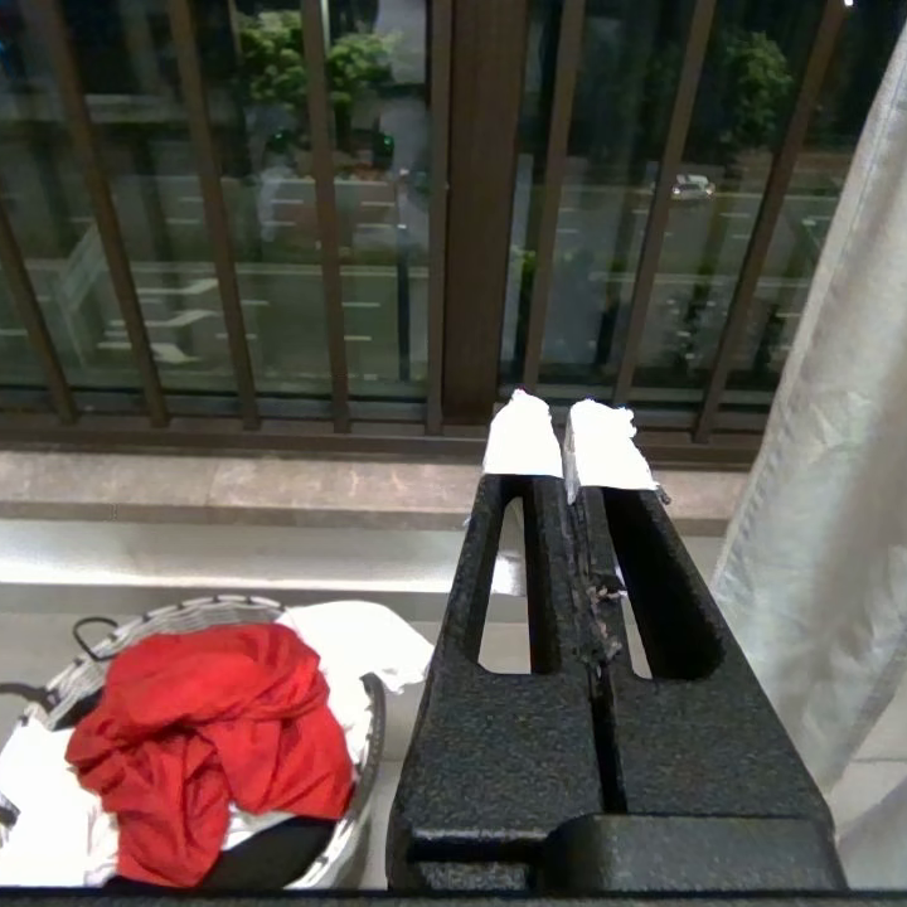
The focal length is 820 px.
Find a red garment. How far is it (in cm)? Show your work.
Pixel: (208, 732)
Edges: (98, 794), (327, 691)
Apparent span = √((327 - 98)² + (794 - 691)²) = 251 px
Real span ≈ 21.6 cm
Depth = focal length × real span / apparent span = 820 × 21.6 / 251 = 70.6 cm
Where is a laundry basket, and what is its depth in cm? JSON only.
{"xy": [45, 709], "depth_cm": 82.8}
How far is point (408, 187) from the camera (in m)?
0.986
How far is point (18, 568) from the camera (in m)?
1.248
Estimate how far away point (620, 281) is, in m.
1.078
